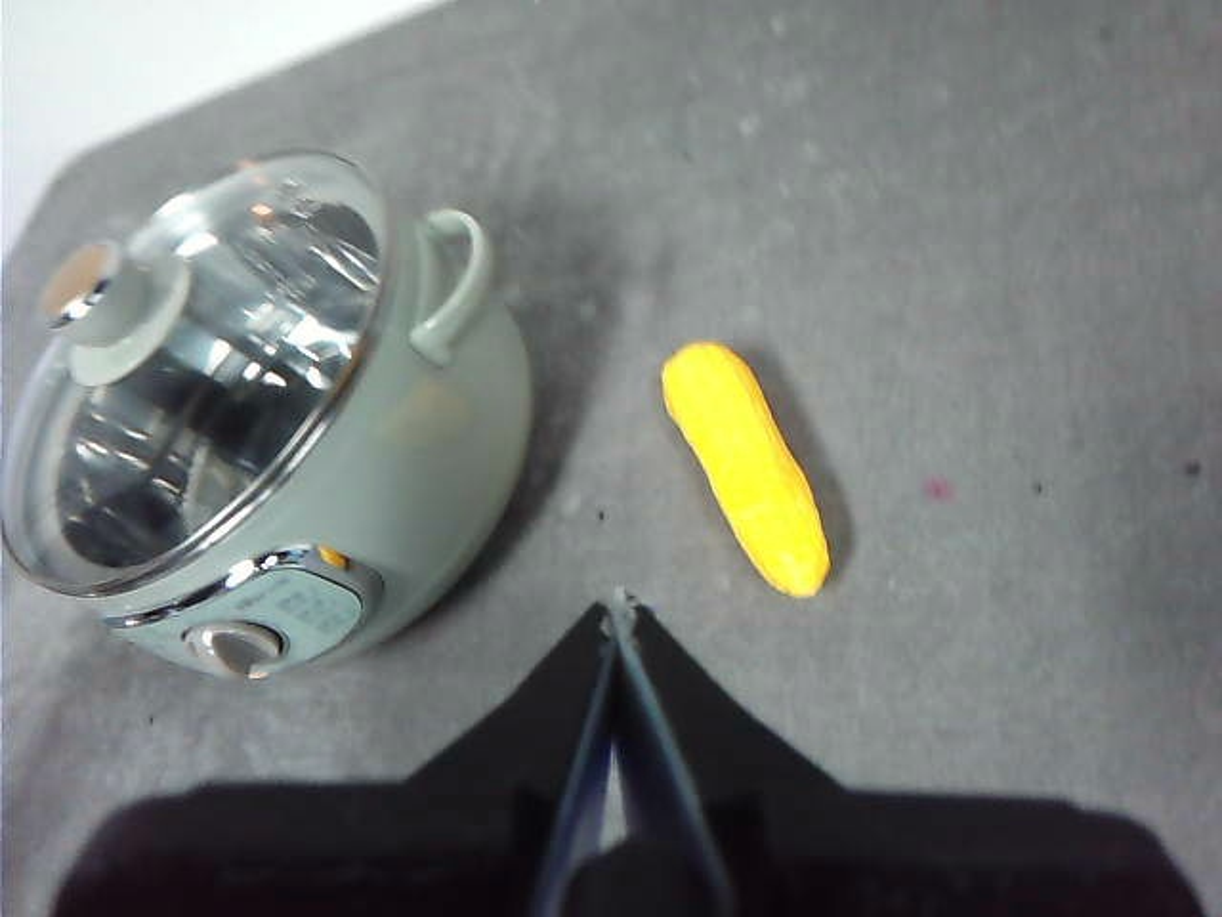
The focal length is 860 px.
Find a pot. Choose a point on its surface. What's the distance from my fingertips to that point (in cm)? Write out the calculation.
Where the fingertips would meet: at (625, 621), depth ≈ 13.4 cm
Pot: at (449, 430), depth ≈ 39.2 cm
Forward = object depth - fingertip depth = 39.2 - 13.4 = 25.8 cm
Right of the fingertips ≈ -8.0 cm
Down from the fingertips ≈ -3.7 cm
Straight-line distance = √(forward² + right² + down²) = √(25.8² + (-8.0)² + (-3.7)²) = 27.3 cm
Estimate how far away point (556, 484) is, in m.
0.454
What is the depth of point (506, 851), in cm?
5.3
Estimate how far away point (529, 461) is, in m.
0.469
